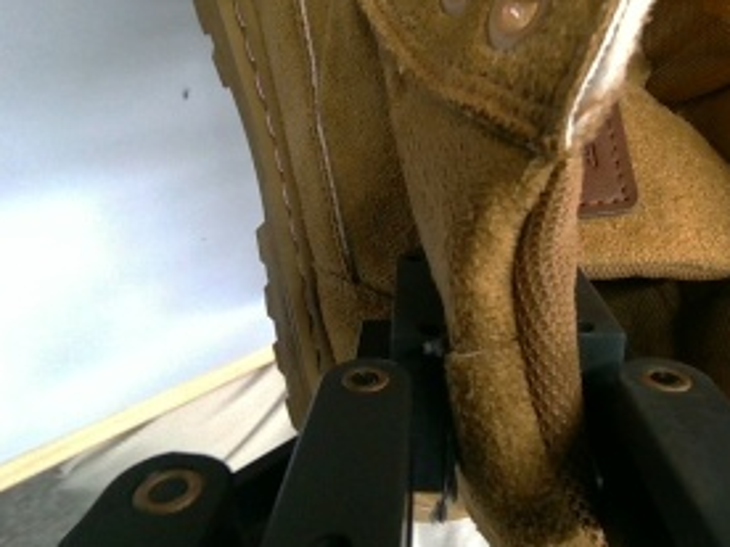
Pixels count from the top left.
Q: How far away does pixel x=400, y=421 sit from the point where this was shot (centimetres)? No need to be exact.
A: 7 centimetres
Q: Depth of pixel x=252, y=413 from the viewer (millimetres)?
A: 313 millimetres
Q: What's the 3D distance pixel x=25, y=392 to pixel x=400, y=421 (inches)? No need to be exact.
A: 9 inches
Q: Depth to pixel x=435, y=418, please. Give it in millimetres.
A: 82 millimetres
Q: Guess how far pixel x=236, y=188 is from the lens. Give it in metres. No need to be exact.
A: 0.28 metres
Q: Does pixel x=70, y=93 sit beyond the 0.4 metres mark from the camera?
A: No
